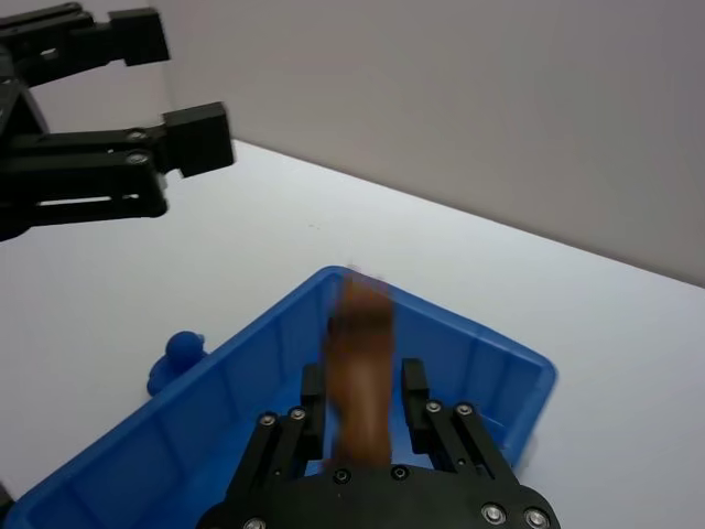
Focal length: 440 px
Depth reading at the spot at pixel column 20, row 96? Answer in millimeters. A rough figure will do. Write numbers in words.
one hundred twenty-five millimetres
Looking at this photo, is the brown doll at column 358, row 326 farther from the camera than the spot at pixel column 565, row 430? (Y/N)
N
Roughly how much farther back than the spot at pixel column 610, row 359 is the spot at pixel column 514, row 250? Answer in millimeters. A rough figure will do. Write numbers in words.
one hundred twenty-five millimetres
What is the depth value of the spot at pixel column 636, row 17? Answer in millimeters. A rough figure will do. Write numbers in words.
three hundred sixty-six millimetres
Give an estimate of the distance between the spot at pixel column 565, row 430 and the brown doll at column 358, row 326. Answer in millimeters. A rough figure will do. Write numbers in words.
two hundred twenty-four millimetres
If you measured from the camera, would the spot at pixel column 676, row 269 or the spot at pixel column 284, row 455 be closer?
the spot at pixel column 284, row 455
Determine the distance from the spot at pixel column 20, row 96 to the spot at pixel column 514, row 250. Answer in millimeters. A rough figure will do. Write numbers in words.
four hundred fifty-four millimetres
